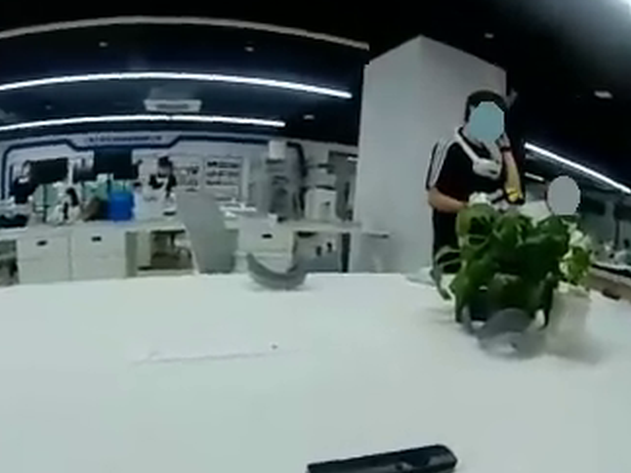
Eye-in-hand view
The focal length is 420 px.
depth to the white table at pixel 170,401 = 452 mm
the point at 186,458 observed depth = 346 mm
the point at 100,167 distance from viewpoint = 4310 mm
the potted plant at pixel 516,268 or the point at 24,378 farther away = the potted plant at pixel 516,268
